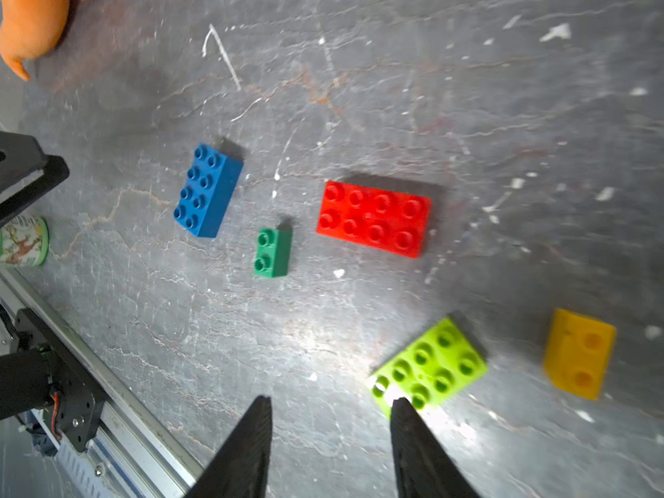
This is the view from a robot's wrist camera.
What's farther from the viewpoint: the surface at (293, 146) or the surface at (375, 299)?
surface at (293, 146)
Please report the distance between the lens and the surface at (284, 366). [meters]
0.202
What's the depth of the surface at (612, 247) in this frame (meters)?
0.128
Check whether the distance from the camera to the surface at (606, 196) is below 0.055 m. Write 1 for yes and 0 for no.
0
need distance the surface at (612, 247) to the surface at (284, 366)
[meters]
0.198
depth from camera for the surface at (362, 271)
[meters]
0.179
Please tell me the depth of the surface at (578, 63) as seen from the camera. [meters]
0.135
